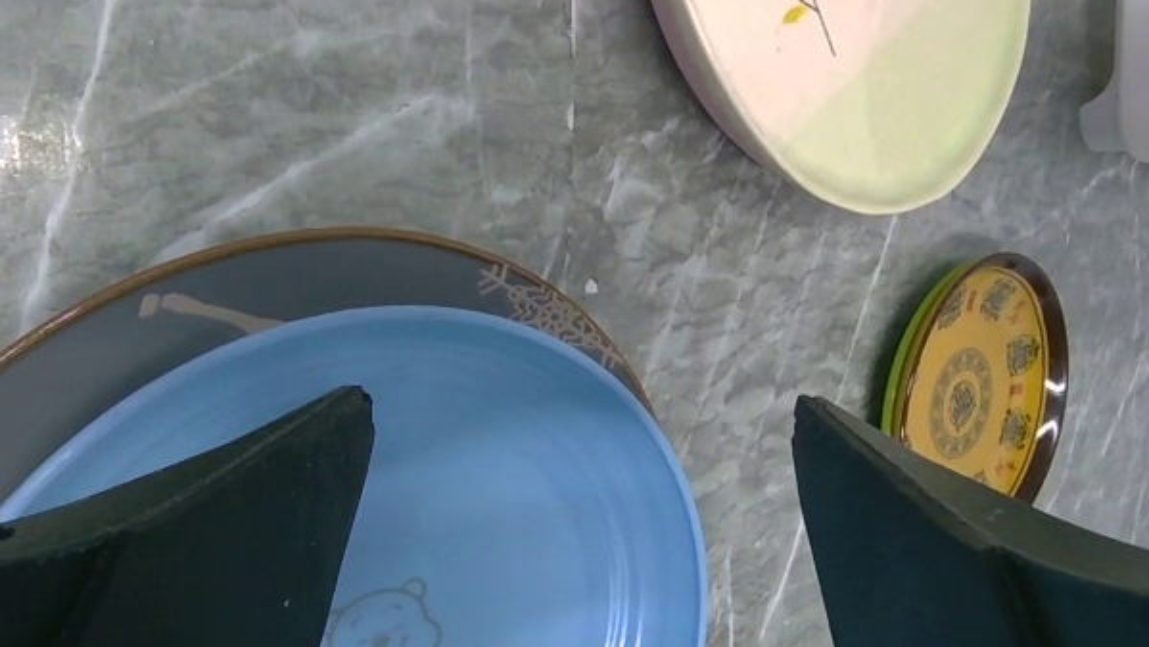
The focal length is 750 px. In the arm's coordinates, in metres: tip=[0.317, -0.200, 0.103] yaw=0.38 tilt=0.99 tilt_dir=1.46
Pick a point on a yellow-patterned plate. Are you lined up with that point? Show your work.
Yellow-patterned plate: at (979, 390)
Where the gripper would land if it went straight down: (449, 374)
Gap right in the image ≈ 0.287 m
Gap up in the image ≈ -0.028 m
Image right, in the arm's axes = (cos(yaw), sin(yaw)) = (cos(0.38), sin(0.38)) = (0.929, 0.371)
Image up, in the arm's axes = (-sin(yaw), cos(yaw)) = (-0.371, 0.929)
Move = gap right × image right + gap up × image up = 0.287 × (0.929, 0.371) + (-0.028) × (-0.371, 0.929) = (0.277, 0.080) m
New position = tip + move = (0.317, -0.200) + (0.277, 0.080) = (0.594, -0.120) m
Length of the move = √(0.277² + 0.080²) = 0.288 m
Lined up (within 0.02 m)? 0.288 ≥ 0.02, so no
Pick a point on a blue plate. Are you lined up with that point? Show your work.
Blue plate: at (522, 601)
Where the gripper would land if it went straight down: (449, 374)
Gap right in the image ≈ 0.028 m
Gap up in the image ≈ -0.074 m
Image right, in the arm's axes = (cos(yaw), sin(yaw)) = (cos(0.38), sin(0.38)) = (0.929, 0.371)
Image up, in the arm's axes = (-sin(yaw), cos(yaw)) = (-0.371, 0.929)
Move = gap right × image right + gap up × image up = 0.028 × (0.929, 0.371) + (-0.074) × (-0.371, 0.929) = (0.053, -0.058) m
New position = tip + move = (0.317, -0.200) + (0.053, -0.058) = (0.370, -0.258) m
Length of the move = √(0.053² + (-0.058)²) = 0.079 m
Lined up (within 0.02 m)? 0.079 ≥ 0.02, so no
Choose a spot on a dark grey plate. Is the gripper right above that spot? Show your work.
Dark grey plate: at (79, 363)
Where the gripper would land if it went straight down: (449, 374)
Gap right in the image ≈ -0.083 m
Gap up in the image ≈ 0.007 m
Image right, in the arm's axes = (cos(yaw), sin(yaw)) = (cos(0.38), sin(0.38)) = (0.929, 0.371)
Image up, in the arm's axes = (-sin(yaw), cos(yaw)) = (-0.371, 0.929)
Move = gap right × image right + gap up × image up = -0.083 × (0.929, 0.371) + 0.007 × (-0.371, 0.929) = (-0.080, -0.024) m
New position = tip + move = (0.317, -0.200) + (-0.080, -0.024) = (0.237, -0.224) m
Length of the move = √((-0.080)² + (-0.024)²) = 0.084 m
Lined up (within 0.02 m)? 0.084 ≥ 0.02, so no
